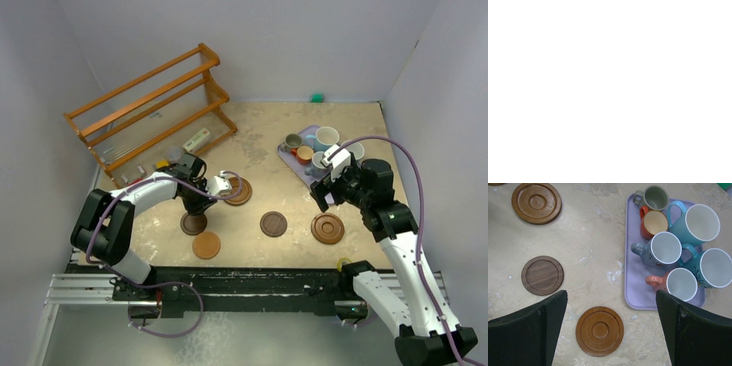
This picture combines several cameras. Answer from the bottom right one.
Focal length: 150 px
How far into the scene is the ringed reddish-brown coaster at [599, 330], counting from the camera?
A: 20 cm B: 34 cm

B

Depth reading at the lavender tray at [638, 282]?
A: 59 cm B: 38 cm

B

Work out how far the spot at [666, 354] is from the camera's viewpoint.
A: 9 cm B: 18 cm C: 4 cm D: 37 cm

D

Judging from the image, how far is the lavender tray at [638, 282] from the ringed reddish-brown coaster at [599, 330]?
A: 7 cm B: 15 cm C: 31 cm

B

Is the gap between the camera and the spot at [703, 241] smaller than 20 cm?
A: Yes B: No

B

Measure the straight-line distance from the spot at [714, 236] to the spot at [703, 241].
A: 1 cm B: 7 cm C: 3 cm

C

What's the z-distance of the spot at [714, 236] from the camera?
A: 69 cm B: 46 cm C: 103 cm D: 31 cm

D

